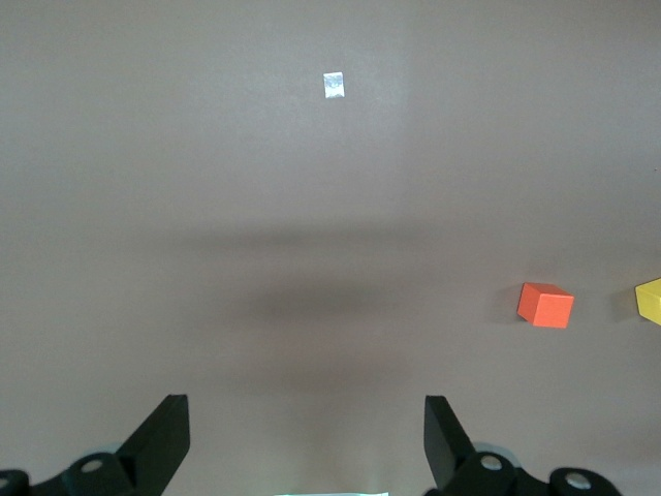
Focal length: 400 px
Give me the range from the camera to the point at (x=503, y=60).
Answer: ~20.3 in
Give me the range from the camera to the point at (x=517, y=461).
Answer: ~26.1 in
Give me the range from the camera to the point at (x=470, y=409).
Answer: ~25.1 in
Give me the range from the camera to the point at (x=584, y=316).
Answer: ~24.0 in
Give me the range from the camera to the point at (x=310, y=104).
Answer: ~20.3 in
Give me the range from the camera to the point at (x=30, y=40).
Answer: ~19.0 in
